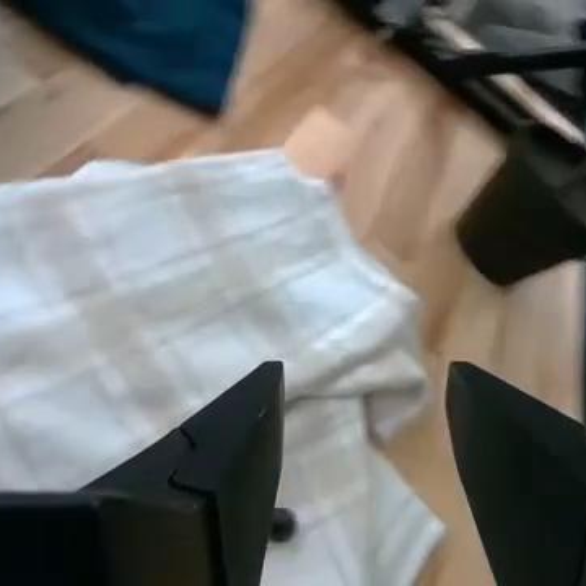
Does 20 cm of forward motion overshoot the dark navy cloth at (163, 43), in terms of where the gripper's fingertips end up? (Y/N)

N

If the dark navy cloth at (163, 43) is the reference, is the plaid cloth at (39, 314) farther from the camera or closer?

Closer

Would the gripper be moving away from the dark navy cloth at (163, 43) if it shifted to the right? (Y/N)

Y

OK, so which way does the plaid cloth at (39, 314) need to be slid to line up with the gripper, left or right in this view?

Right

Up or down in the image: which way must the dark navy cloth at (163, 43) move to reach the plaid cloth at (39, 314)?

Down

